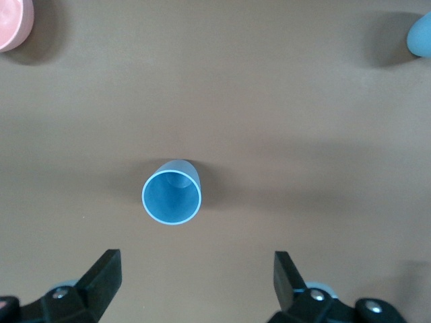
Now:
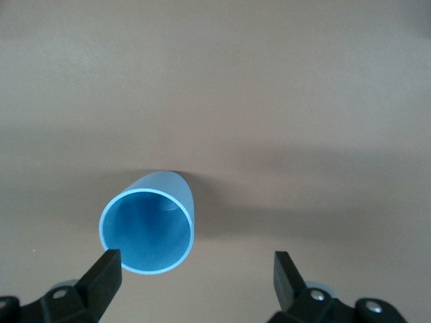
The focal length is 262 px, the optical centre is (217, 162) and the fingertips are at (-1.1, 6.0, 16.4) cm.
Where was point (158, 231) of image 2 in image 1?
[175, 200]
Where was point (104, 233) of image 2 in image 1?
[145, 201]
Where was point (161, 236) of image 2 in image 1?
[177, 204]
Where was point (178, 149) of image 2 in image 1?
[188, 144]
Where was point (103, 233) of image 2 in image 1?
[144, 201]
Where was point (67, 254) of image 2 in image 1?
[110, 220]
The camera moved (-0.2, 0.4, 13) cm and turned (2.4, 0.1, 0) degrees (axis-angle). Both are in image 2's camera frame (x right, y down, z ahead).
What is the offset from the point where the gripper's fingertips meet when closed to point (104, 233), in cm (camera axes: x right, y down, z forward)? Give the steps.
In image 1: (145, 201)
Lens distortion: small
With the camera's turn undone = (145, 201) rotated by (-2.4, -0.1, 0) degrees = (144, 212)
Disparity in x = 144 - 104 = 40 px
Pixels from centre = 144 - 217 = -73 px
Depth = (focal length * move right - pixels from centre * move ahead) / disparity = (262 * (-0.2) - (-73) * 13) / 40 = (-52.4 - (-949)) / 40 = 896.6 / 40 = 22.4 cm
Right of the camera = (x - centre x) * depth / focal length = (104 - 217) * 22.4 / 262 = -9.7 cm
Down from the camera = (y - centre y) * depth / focal length = (233 - 162) * 22.4 / 262 = 6.1 cm
Offset = (right, down, depth) - fingertips = (-9.7, 6.1, 22.4) - (-1.1, 6.0, 16.4) = (-8.6, 0.1, 6.0) cm
Would the fingertips close on that exact spot? no
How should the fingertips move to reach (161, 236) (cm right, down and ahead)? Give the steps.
In image 1: (177, 204)
Lens distortion: small
With the camera's turn undone = (177, 204) rotated by (-2.4, -0.1, 0) degrees = (176, 215)
Disparity in y = 215 - 236 = -21 px
Pixels from centre = 215 - 162 = 53 px
Depth = (focal length * move down - pixels from centre * move ahead) / disparity = (262 * 0.4 - 53 * 13) / (-21) = (104.8 - 689) / (-21) = -584.2 / (-21) = 27.8 cm
Right of the camera = (x - centre x) * depth / focal length = (161 - 217) * 27.8 / 262 = -5.9 cm
Down from the camera = (y - centre y) * depth / focal length = (236 - 162) * 27.8 / 262 = 7.9 cm
Offset = (right, down, depth) - fingertips = (-5.9, 7.9, 27.8) - (-1.1, 6.0, 16.4) = (-4.8, 1.9, 11.4) cm
Would the fingertips close on that exact spot? no
